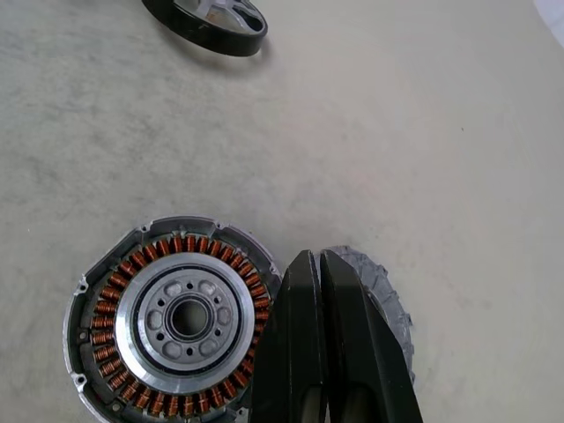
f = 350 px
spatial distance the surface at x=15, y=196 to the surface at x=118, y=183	4.3 cm
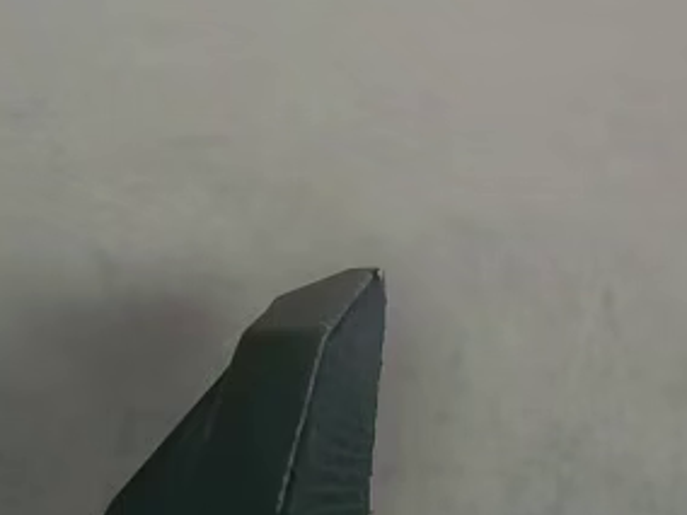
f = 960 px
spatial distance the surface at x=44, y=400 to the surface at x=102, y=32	5.6 cm
